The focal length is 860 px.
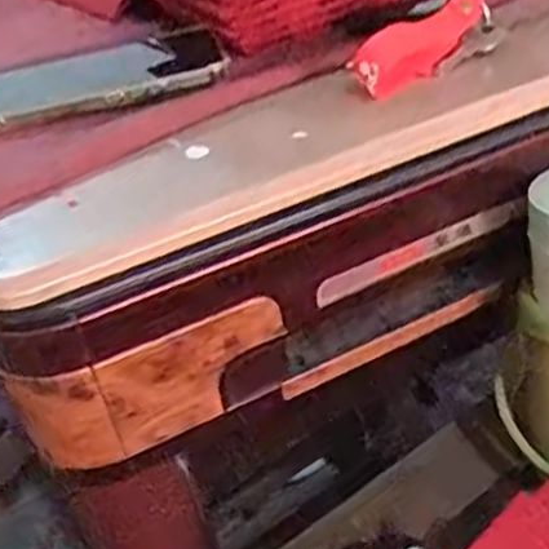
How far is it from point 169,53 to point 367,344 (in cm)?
22.6

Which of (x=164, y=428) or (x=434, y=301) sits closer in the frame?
(x=164, y=428)

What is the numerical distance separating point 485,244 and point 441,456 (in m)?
0.18

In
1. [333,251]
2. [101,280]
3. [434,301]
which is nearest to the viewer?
[101,280]

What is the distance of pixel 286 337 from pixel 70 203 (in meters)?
0.13

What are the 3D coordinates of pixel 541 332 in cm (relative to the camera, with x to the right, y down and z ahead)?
(16.0, 3.4, 50.4)

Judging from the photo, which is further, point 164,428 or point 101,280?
point 164,428

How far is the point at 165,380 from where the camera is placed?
0.45 m

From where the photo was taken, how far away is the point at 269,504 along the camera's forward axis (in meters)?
1.04

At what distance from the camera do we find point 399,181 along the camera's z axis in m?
0.46

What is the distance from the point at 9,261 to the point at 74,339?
0.157 ft

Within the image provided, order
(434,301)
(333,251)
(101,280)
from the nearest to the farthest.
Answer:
1. (101,280)
2. (333,251)
3. (434,301)

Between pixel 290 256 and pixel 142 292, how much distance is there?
0.263 ft

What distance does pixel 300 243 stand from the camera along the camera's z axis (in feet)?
1.48

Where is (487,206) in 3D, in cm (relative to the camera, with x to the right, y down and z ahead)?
(12.2, -3.9, 49.3)

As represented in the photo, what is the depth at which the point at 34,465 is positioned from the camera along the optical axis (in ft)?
4.27

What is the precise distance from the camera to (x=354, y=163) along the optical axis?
45.1 centimetres

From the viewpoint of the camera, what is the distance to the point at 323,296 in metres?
0.47

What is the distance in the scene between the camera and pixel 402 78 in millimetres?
499

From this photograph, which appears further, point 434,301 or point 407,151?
point 434,301

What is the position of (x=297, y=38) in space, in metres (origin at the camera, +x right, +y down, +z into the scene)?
(0.016, -0.149, 0.572)

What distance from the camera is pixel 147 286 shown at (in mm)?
421

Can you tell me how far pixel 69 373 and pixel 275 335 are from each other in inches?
4.39
